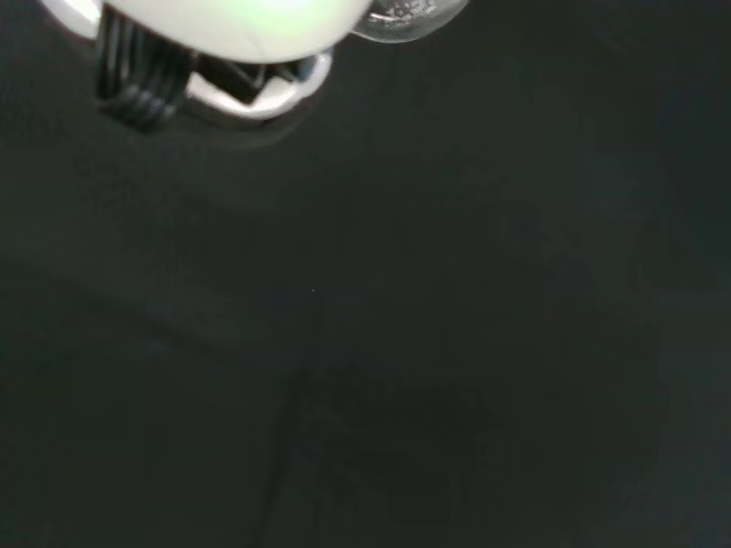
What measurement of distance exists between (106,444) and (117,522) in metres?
0.034

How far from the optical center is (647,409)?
1.878 feet

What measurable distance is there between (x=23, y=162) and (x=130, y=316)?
8.3cm

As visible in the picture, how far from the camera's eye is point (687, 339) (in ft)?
2.085

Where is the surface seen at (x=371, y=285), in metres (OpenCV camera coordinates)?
(0.002, 0.007, 0.424)

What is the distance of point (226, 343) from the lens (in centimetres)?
35.7

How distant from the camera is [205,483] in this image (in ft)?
1.099

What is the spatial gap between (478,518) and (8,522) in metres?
0.267

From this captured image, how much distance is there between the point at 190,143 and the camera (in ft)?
1.209

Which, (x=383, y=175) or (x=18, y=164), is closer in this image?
(x=18, y=164)

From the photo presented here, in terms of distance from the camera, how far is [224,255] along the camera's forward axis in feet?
1.204

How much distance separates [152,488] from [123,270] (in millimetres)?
102

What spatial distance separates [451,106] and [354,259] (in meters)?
0.157

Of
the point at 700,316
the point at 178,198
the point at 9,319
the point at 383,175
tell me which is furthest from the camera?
the point at 700,316

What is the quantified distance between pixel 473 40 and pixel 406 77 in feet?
0.290

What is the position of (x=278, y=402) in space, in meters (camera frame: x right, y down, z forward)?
(-0.048, 0.067, 0.368)

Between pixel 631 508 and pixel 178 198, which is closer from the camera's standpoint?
pixel 178 198

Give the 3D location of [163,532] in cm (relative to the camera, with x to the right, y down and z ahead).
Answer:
(-9.3, 11.7, 31.9)

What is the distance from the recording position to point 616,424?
54.3cm

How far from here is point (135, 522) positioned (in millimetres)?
312

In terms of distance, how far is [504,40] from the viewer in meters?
0.562

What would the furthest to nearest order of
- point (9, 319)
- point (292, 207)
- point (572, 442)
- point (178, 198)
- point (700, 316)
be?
point (700, 316) > point (572, 442) > point (292, 207) > point (178, 198) > point (9, 319)

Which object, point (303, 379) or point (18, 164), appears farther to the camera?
point (303, 379)
